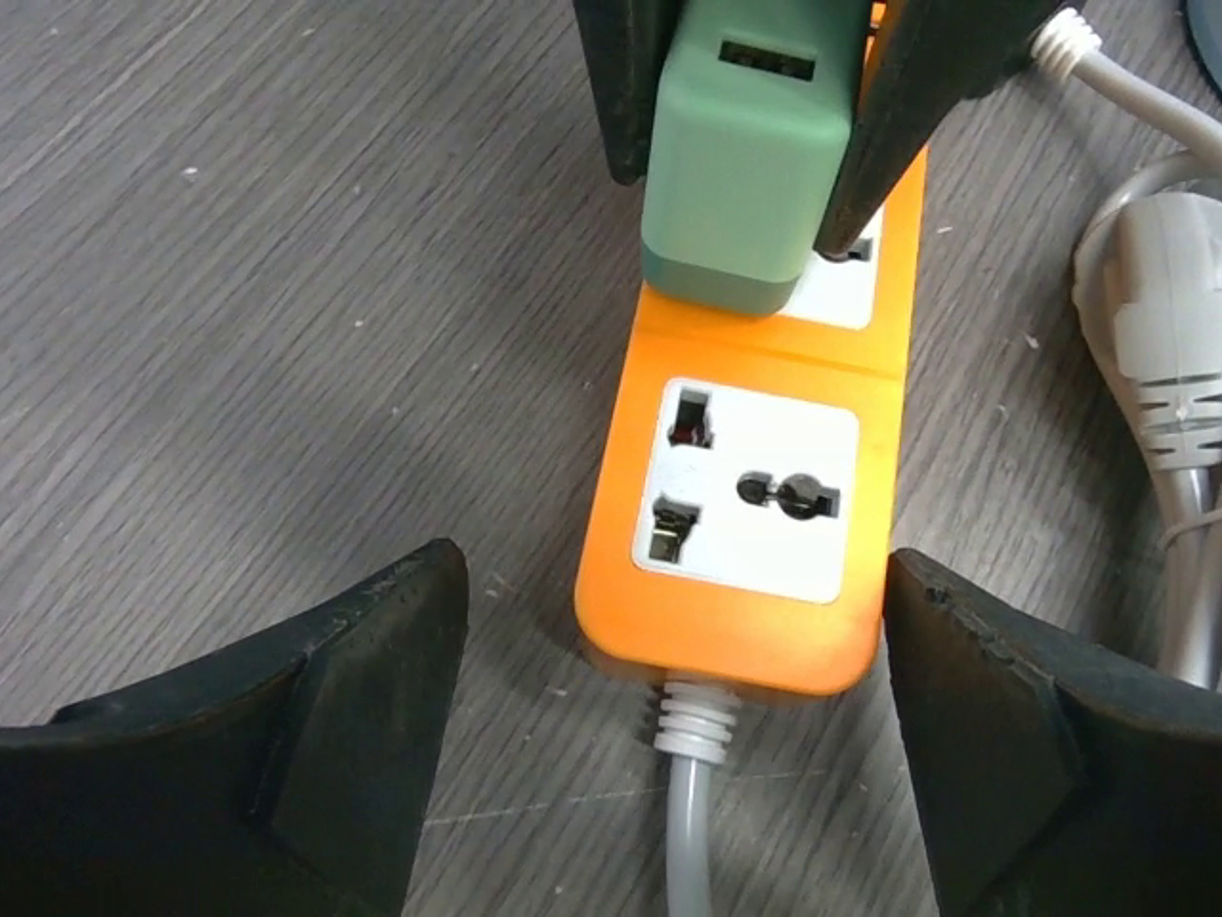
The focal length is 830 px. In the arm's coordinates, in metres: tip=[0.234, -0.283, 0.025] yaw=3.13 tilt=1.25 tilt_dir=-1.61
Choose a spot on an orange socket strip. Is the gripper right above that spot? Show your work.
Orange socket strip: pixel (667, 621)
Where the gripper would land: (673, 562)
Offset right in the picture ~ -0.003 m
Offset up in the picture ~ -0.015 m
Picture right, in the arm's axes = (cos(yaw), sin(yaw)) = (cos(3.13), sin(3.13)) = (-1.000, 0.012)
Picture up, in the arm's axes = (-sin(yaw), cos(yaw)) = (-0.012, -1.000)
Move = offset right * picture right + offset up * picture up = -0.003 * (-1.000, 0.012) + (-0.015) * (-0.012, -1.000) = (0.003, 0.015) m
Goal = tip + move = (0.234, -0.283) + (0.003, 0.015) = (0.237, -0.268) m
Length of the move = sqrt(0.003**2 + 0.015**2) = 0.015 m
Lined up (within 0.02 m)? 0.015 < 0.02, so yes
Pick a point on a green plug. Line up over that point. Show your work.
Green plug: pixel (762, 65)
Where the gripper would land: (673, 562)
Offset right in the picture ~ 0.006 m
Offset up in the picture ~ 0.046 m
Picture right, in the arm's axes = (cos(yaw), sin(yaw)) = (cos(3.13), sin(3.13)) = (-1.000, 0.012)
Picture up, in the arm's axes = (-sin(yaw), cos(yaw)) = (-0.012, -1.000)
Move = offset right * picture right + offset up * picture up = 0.006 * (-1.000, 0.012) + 0.046 * (-0.012, -1.000) = (-0.007, -0.046) m
Goal = tip + move = (0.234, -0.283) + (-0.007, -0.046) = (0.227, -0.329) m
Length of the move = sqrt((-0.007)**2 + (-0.046)**2) = 0.047 m
Already lined up (within 0.02 m)? 0.047 >= 0.02, so no
